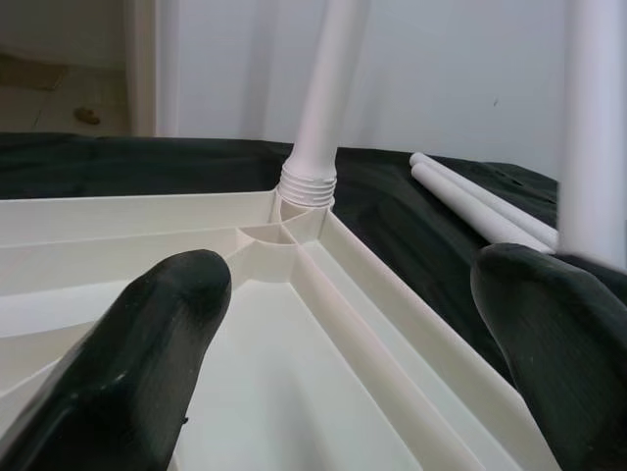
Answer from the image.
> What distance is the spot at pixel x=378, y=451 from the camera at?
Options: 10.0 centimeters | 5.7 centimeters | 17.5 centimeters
17.5 centimeters
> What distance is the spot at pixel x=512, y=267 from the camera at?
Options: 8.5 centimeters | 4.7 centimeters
8.5 centimeters
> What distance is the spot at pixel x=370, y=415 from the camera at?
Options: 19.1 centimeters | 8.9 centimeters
19.1 centimeters
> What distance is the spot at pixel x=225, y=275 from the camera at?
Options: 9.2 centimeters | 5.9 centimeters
9.2 centimeters
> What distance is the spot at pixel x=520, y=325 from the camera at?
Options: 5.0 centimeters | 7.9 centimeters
7.9 centimeters
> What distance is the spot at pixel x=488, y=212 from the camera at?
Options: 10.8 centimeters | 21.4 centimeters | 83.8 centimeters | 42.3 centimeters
42.3 centimeters
